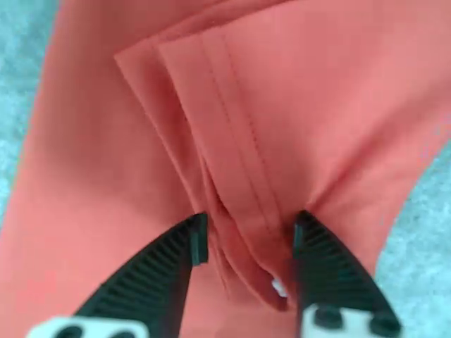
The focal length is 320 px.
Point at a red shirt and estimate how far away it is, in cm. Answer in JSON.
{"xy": [317, 105], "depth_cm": 10.1}
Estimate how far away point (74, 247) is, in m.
0.129
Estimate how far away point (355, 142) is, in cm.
10.4
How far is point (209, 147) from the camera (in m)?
0.107
